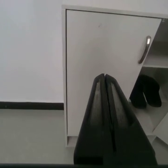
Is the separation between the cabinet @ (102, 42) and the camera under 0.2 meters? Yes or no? No.
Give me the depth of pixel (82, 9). The range from the camera to pixel (82, 9) is 0.338 meters.
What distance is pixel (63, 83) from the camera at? In this image, the depth of pixel (63, 83) is roughly 0.475 meters.
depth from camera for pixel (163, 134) In camera coordinates, pixel (163, 134) has a depth of 0.754 meters.
